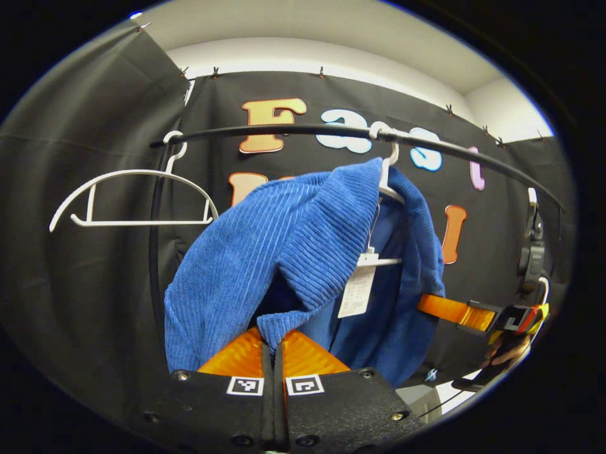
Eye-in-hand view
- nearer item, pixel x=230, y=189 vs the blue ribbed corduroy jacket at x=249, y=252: The blue ribbed corduroy jacket at x=249, y=252
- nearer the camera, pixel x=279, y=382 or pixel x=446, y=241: Pixel x=279, y=382
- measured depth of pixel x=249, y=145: 72 cm
